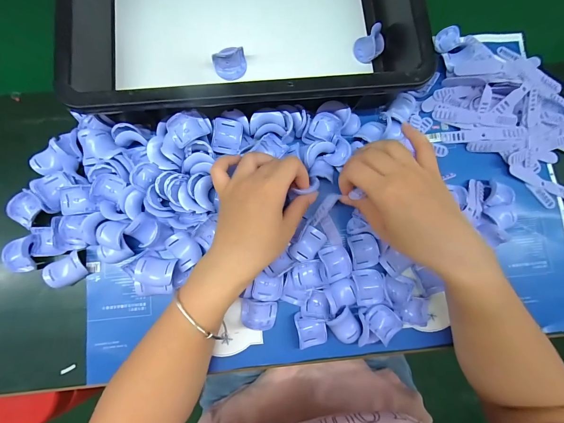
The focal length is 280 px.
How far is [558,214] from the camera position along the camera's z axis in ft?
1.089

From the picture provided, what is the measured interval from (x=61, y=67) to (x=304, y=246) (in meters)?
0.286

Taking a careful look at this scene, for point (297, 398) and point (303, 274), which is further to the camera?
point (297, 398)

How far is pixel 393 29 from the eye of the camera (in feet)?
1.087

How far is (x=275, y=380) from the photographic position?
361mm

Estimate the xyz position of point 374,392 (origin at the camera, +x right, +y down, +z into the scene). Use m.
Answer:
(0.121, 0.236, 0.366)

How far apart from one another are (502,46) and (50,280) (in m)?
0.601

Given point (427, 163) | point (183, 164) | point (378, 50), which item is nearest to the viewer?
point (427, 163)

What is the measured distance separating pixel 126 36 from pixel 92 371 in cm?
38.2

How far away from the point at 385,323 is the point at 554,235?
0.760 feet

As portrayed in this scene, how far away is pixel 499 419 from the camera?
280 millimetres

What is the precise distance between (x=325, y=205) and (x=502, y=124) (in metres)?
0.232

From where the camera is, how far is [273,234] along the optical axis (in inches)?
9.89

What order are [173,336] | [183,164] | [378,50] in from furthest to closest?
[378,50] > [183,164] > [173,336]

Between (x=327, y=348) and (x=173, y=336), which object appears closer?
(x=173, y=336)

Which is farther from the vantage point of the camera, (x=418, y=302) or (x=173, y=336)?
(x=418, y=302)

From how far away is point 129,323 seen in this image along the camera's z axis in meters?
0.305

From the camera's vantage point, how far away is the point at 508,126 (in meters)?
0.329

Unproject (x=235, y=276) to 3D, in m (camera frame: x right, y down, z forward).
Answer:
(-0.040, 0.057, 0.244)

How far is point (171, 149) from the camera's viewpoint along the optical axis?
29.5 cm

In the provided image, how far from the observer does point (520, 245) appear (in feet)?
1.081

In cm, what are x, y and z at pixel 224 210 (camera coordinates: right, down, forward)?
(-5.4, -0.1, 26.6)

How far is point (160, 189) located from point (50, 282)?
0.151 meters
